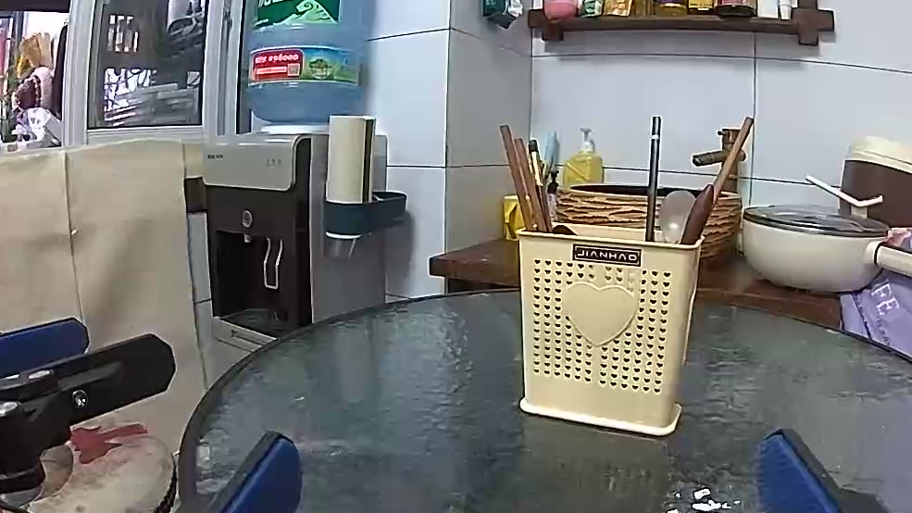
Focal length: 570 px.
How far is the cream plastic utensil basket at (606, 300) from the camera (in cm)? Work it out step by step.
True size: about 13.2 cm
Edge pixels: (523, 317), (686, 337)
Apparent size = sqrt((686 - 523)^2 + (337 - 317)^2) = 164 px
Depth = focal length * true size / apparent size = 570 * 13.2 / 164 = 45.9 cm
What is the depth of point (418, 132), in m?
1.200
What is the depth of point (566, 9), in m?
1.325
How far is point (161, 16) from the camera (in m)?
1.026
